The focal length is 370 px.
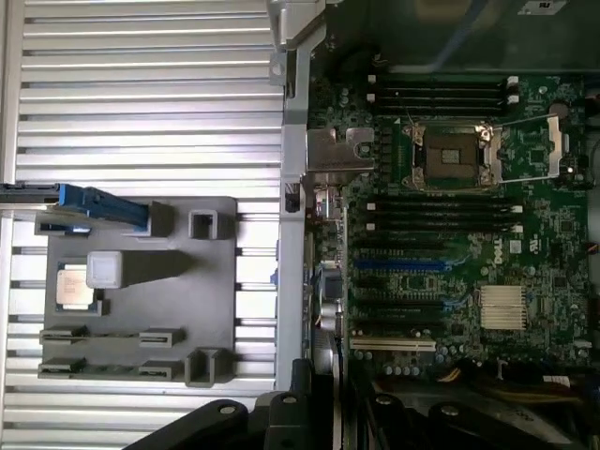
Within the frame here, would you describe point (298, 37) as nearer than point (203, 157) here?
Yes

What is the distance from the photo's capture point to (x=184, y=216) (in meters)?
0.422

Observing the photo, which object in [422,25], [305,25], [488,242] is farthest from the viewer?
[488,242]

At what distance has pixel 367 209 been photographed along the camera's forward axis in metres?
0.381

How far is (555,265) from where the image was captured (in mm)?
383

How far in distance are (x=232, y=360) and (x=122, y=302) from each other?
0.462ft

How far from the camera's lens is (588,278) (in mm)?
381

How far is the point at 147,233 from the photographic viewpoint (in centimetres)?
38.2

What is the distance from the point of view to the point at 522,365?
14.57 inches

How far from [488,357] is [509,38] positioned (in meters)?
0.312

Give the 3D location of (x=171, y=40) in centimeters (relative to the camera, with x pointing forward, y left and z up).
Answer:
(44.1, 15.4, 22.8)

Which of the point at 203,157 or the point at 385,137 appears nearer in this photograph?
the point at 385,137

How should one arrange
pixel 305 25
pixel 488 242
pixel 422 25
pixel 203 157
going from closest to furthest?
pixel 305 25, pixel 422 25, pixel 488 242, pixel 203 157

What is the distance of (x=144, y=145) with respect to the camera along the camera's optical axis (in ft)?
1.428

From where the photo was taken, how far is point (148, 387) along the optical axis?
41.4cm

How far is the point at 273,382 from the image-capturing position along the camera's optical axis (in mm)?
407

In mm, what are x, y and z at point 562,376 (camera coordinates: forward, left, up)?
(329, -237, -133)

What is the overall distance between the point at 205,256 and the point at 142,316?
0.324 ft

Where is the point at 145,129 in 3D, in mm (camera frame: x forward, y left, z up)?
(436, 182, 118)

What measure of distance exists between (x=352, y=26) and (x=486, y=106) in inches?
6.81

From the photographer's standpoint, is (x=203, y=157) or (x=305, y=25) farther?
(x=203, y=157)

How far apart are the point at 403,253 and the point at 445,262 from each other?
0.140 feet

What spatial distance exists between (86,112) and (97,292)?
0.217 meters
